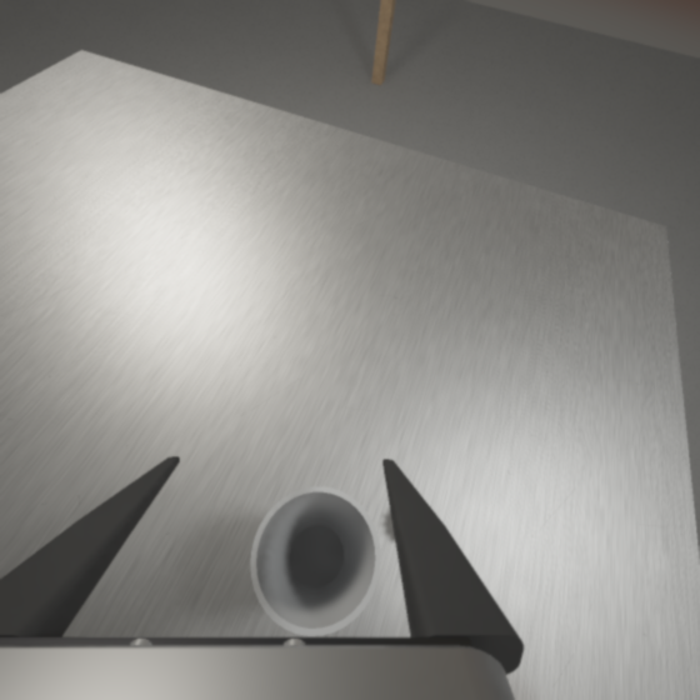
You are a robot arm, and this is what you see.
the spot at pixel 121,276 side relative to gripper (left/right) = left
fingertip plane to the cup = 8.2 centimeters
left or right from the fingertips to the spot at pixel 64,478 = left
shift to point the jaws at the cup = right 0.5 centimeters, then down 15.2 centimeters
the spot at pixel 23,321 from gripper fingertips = 38.8 centimeters
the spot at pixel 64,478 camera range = 31.0 centimeters
